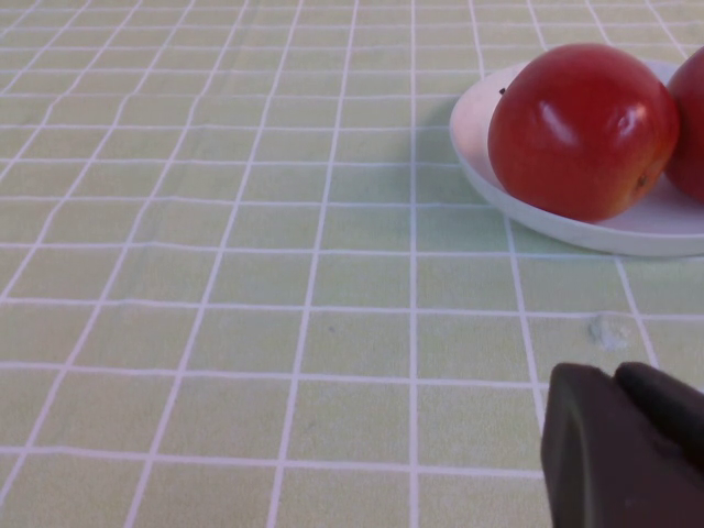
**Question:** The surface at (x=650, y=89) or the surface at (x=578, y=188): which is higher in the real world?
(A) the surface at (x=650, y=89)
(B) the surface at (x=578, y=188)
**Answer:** A

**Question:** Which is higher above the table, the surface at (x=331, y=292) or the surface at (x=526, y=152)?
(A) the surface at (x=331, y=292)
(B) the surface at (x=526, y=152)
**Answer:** B

